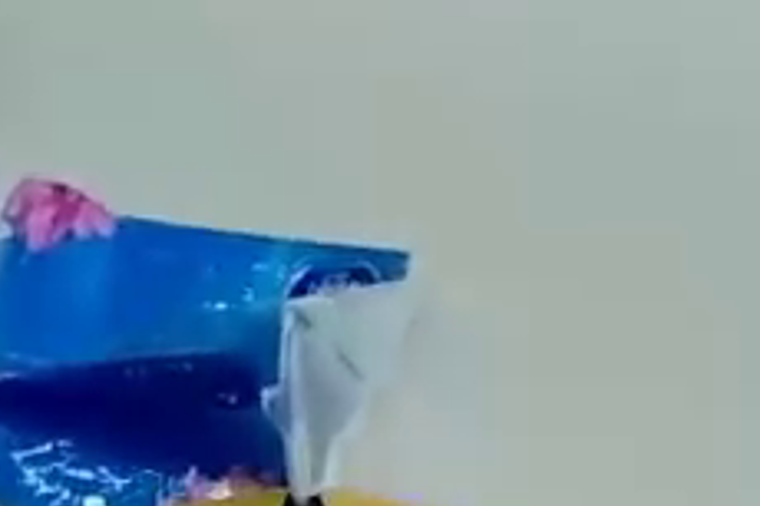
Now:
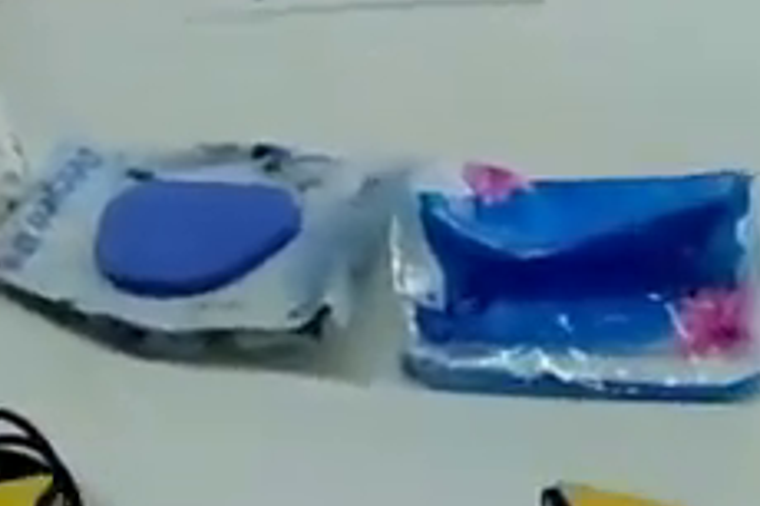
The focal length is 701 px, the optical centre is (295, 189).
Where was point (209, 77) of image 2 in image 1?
out of view
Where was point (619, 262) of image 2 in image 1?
[91, 398]
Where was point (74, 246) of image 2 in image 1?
out of view
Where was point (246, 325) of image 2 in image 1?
out of view
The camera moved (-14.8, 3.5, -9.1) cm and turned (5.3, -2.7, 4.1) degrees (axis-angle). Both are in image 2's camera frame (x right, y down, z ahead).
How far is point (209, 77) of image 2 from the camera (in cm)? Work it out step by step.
Same point in image 1: out of view, so can't triangulate
Estimated depth ≈ 48.0 cm
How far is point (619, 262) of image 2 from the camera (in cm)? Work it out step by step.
Same point in image 1: (91, 398)
Lens distortion: too large to triangulate
Estimated depth ≈ 22.8 cm
